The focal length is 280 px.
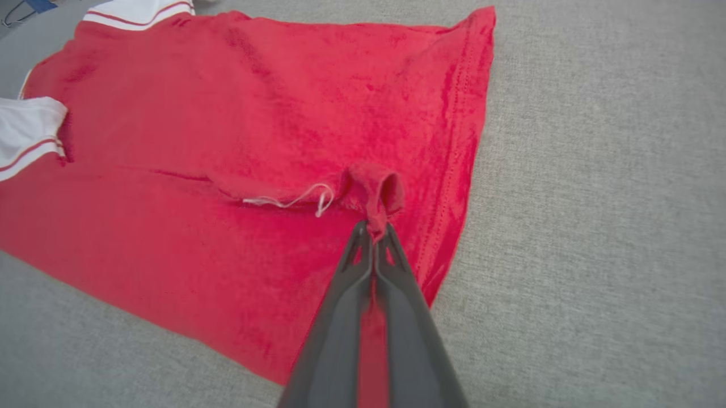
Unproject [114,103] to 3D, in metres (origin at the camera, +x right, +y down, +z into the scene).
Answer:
(-0.207, -0.084, 0.225)

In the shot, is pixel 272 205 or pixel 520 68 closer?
pixel 272 205

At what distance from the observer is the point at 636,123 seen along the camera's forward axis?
150 mm

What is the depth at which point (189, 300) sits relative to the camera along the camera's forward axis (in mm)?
146

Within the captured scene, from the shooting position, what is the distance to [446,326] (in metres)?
0.126

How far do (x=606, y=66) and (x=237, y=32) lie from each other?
26.7 cm

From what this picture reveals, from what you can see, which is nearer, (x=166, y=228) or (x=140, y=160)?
(x=166, y=228)

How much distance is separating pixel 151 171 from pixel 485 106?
219mm

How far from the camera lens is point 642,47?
0.174 m

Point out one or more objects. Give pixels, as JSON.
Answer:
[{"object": "loose white thread", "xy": [321, 210]}]

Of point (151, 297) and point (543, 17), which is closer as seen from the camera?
point (151, 297)

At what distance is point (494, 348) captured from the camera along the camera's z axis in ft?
0.393

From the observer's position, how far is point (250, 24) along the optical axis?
221 millimetres

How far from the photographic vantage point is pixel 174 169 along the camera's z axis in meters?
0.183

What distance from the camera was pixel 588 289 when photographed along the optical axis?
0.401 feet

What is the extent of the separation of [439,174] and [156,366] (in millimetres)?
182

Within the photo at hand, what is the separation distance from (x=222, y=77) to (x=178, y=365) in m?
0.194

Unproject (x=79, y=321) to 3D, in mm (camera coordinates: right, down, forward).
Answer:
(-172, 72, 161)
